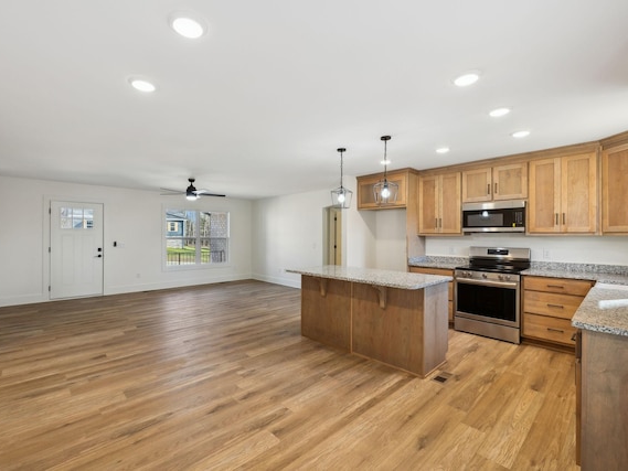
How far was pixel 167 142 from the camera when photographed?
3604 millimetres

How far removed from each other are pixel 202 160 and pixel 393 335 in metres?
3.37

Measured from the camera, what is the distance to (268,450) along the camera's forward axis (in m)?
1.98

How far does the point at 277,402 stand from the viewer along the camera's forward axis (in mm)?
2544

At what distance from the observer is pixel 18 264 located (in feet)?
18.6

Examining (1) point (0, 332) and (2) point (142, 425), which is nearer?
(2) point (142, 425)

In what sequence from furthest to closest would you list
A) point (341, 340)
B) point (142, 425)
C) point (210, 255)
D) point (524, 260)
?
point (210, 255), point (524, 260), point (341, 340), point (142, 425)

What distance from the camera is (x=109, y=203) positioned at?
22.1ft

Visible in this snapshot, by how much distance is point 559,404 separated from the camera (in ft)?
8.54

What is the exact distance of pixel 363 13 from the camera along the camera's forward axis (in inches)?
60.1

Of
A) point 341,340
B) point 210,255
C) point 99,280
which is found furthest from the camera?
point 210,255

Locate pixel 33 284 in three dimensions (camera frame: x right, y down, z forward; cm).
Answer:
(-537, 93, 585)

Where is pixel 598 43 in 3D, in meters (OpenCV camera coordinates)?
(1.55, -1.05, 1.80)

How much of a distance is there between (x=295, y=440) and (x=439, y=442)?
0.95 meters

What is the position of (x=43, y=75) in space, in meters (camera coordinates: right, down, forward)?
(-1.81, -1.07, 2.04)

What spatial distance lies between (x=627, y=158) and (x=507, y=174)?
1133 millimetres

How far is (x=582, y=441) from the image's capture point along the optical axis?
1.60 meters

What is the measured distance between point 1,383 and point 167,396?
1603 mm

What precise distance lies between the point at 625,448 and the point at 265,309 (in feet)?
15.5

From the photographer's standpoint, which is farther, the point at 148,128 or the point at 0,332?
the point at 0,332

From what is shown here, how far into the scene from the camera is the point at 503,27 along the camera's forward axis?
165 cm

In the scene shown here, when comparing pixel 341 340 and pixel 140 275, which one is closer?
pixel 341 340

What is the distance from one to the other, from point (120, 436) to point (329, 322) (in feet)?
7.60
